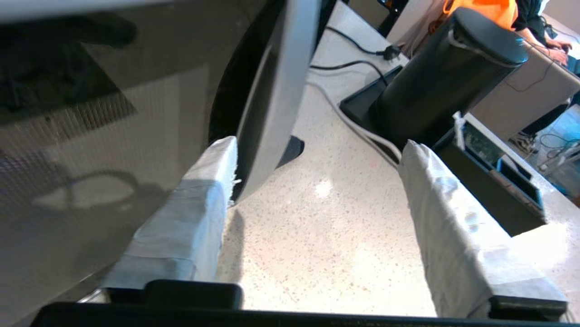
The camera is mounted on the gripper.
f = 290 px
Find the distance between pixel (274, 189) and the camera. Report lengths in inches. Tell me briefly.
Looking through the camera, pixel (274, 189) is about 15.7 inches away.
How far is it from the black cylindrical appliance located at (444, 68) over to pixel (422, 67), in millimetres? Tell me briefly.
The black cylindrical appliance located at (444, 68) and pixel (422, 67) are 33 millimetres apart.
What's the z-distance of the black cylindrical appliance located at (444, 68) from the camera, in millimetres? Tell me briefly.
Looking through the camera, the black cylindrical appliance located at (444, 68) is about 388 millimetres away.
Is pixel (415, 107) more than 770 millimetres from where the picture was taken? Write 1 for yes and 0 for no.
0
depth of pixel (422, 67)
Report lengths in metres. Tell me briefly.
Pixel (422, 67) has a depth from the camera of 0.414 metres.
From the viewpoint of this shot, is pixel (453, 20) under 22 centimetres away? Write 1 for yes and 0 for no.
0
